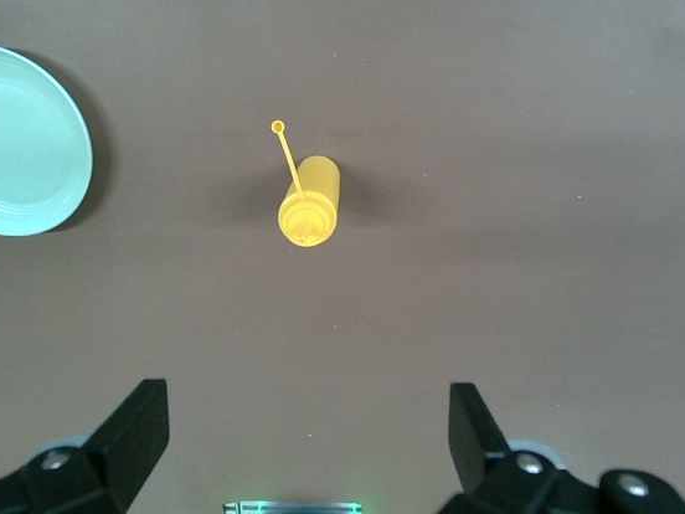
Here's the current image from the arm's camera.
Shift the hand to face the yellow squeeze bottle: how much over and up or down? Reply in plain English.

You point straight at the yellow squeeze bottle after moving 1.4 centimeters to the left and 4.4 centimeters up.

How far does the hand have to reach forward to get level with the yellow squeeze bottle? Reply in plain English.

The forward distance from the fingertips along the approach axis to the yellow squeeze bottle is 21.8 centimeters.

